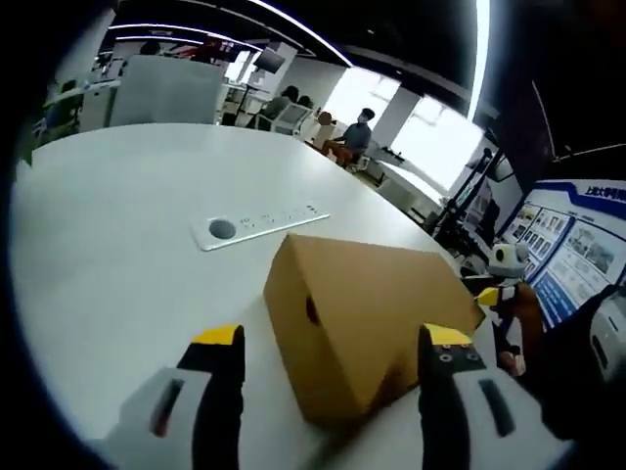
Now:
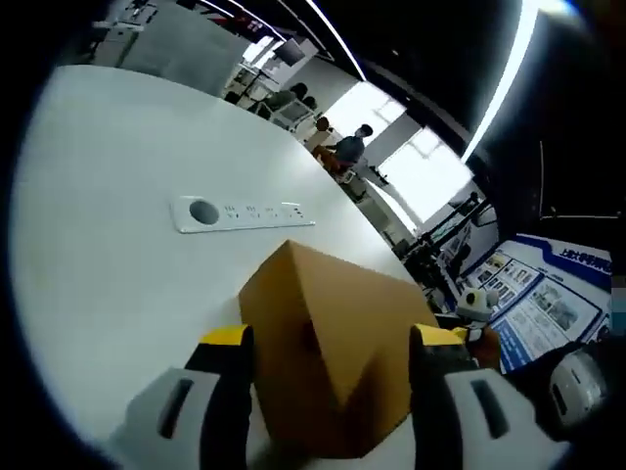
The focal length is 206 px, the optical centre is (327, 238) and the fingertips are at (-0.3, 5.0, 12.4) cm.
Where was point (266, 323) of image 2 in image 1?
[285, 313]
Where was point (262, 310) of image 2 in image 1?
[280, 302]
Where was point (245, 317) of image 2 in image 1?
[271, 308]
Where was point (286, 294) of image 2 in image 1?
[294, 283]
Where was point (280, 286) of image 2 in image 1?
[288, 277]
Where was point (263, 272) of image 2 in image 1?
[275, 268]
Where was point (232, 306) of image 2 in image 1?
[260, 303]
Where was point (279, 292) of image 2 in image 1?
[289, 283]
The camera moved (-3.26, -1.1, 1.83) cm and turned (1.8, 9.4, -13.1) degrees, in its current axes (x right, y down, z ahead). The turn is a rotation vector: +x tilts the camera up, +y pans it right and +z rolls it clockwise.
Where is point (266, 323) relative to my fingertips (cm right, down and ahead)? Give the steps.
In image 1: (285, 313)
Lens distortion: small
With the camera's turn undone = (285, 313) rotated by (-1.8, -9.4, 13.1) degrees = (230, 309)
Disparity in x = 230 - 266 = -36 px
Pixels from centre = 230 - 327 = -97 px
Depth = (focal length × move right - pixels from centre × move ahead) / disparity = (206 × (-3.26) - (-97) × 1.83) / (-36) = (-671.56 - (-177.51)) / (-36) = -494.05 / (-36) = 13.7 cm
Right of the camera ≈ -4.5 cm
Down from the camera ≈ 6.2 cm
Offset = (right, down, depth) - fingertips = (-4.5, 6.2, 13.7) - (-0.3, 5.0, 12.4) = (-4.2, 1.2, 1.3) cm
Between the fingers? maybe
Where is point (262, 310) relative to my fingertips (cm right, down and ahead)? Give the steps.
In image 1: (280, 302)
Lens distortion: small
With the camera's turn undone = (280, 302) rotated by (-1.8, -9.4, 13.1) degrees = (227, 296)
Disparity in x = 227 - 262 = -35 px
Pixels from centre = 227 - 327 = -100 px
Depth = (focal length × move right - pixels from centre × move ahead) / disparity = (206 × (-3.26) - (-100) × 1.83) / (-35) = (-671.56 - (-183)) / (-35) = -488.56 / (-35) = 14.0 cm
Right of the camera ≈ -4.8 cm
Down from the camera ≈ 5.3 cm
Offset = (right, down, depth) - fingertips = (-4.8, 5.3, 14.0) - (-0.3, 5.0, 12.4) = (-4.5, 0.3, 1.6) cm
Between the fingers? no
